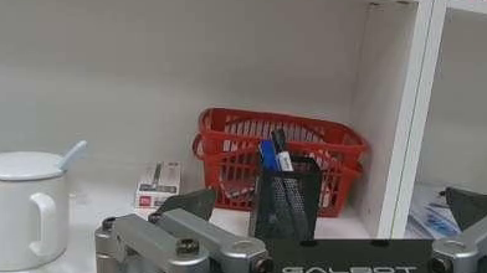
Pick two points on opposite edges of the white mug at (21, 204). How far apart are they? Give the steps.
True size ≈ 12.0 cm
Opposite edges: (10, 270), (30, 151)
Apparent size = √((30 - 10)² + (270 - 151)²) = 121 px
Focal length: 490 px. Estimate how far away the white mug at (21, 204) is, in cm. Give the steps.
Depth = focal length · true size / apparent size = 490 · 12.0 / 121 = 48.6 cm
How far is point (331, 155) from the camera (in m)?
0.70
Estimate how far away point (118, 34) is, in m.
0.79
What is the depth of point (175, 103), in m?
0.82
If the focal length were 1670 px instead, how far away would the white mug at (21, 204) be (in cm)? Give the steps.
Depth = focal length · true size / apparent size = 1670 · 12.0 / 121 = 165.6 cm
